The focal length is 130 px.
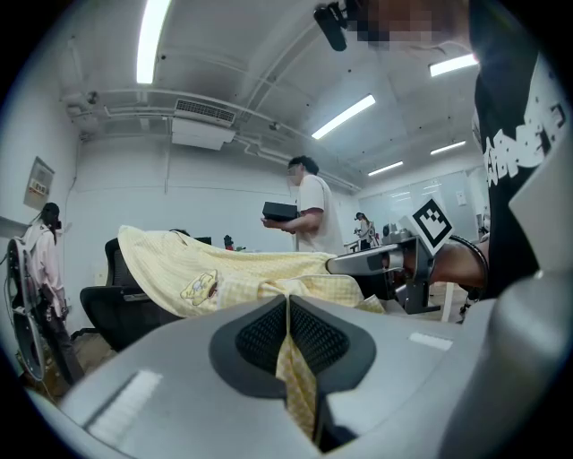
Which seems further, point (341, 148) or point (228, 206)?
point (341, 148)

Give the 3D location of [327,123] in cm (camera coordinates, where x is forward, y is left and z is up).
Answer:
(186.5, -68.1, 176.3)

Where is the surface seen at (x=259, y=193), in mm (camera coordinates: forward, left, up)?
(2773, 576, 753)

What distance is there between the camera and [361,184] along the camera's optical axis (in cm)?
515.1

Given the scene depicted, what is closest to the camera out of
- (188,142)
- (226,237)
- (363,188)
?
(226,237)

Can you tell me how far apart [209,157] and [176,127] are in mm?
814

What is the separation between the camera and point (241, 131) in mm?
2011

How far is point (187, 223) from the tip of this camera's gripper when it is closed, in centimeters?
236.7

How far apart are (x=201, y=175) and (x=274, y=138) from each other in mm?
1694

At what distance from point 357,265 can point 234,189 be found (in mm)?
2633

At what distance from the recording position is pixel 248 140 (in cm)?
209.5

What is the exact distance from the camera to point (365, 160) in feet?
13.73

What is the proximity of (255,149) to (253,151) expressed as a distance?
0.06 meters

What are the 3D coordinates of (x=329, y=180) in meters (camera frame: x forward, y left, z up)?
(4.060, -1.388, 1.537)

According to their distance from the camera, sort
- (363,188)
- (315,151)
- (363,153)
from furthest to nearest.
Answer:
1. (363,188)
2. (363,153)
3. (315,151)

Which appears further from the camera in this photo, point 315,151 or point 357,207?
point 357,207

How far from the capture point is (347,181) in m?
4.30

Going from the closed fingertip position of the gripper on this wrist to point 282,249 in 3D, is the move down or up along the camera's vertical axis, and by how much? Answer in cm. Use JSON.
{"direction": "down", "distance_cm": 41.6}

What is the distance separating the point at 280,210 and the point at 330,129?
2140mm

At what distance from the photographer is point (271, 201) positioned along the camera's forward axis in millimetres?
2944

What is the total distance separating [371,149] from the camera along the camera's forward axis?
142.88 inches

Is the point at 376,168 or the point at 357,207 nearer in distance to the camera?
the point at 376,168

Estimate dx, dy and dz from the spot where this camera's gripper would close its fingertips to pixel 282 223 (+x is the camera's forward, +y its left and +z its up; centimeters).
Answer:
(73.2, 3.3, 8.5)

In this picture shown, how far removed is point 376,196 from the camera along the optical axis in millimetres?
4707

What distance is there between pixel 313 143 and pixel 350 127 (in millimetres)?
1061

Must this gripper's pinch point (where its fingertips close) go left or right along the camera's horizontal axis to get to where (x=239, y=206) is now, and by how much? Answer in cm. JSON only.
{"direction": "left", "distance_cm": 90.2}

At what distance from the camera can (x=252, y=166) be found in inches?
107.61
